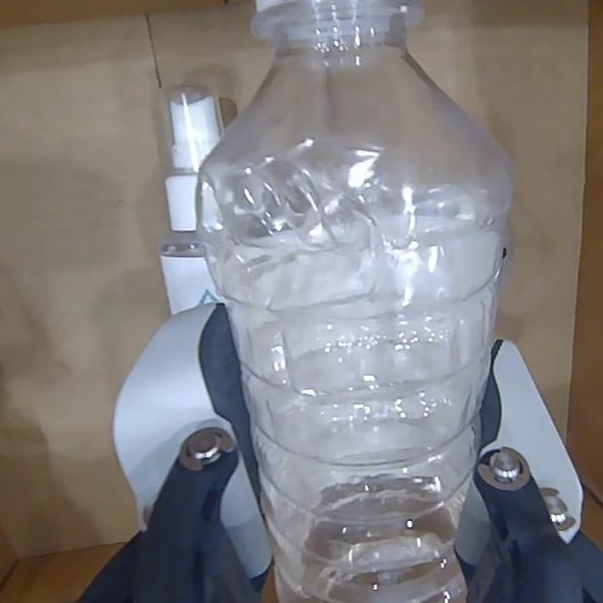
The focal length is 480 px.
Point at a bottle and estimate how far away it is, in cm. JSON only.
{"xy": [356, 201], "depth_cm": 9.0}
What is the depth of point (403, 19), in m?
0.096
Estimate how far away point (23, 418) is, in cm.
21.1
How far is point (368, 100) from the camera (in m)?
0.094
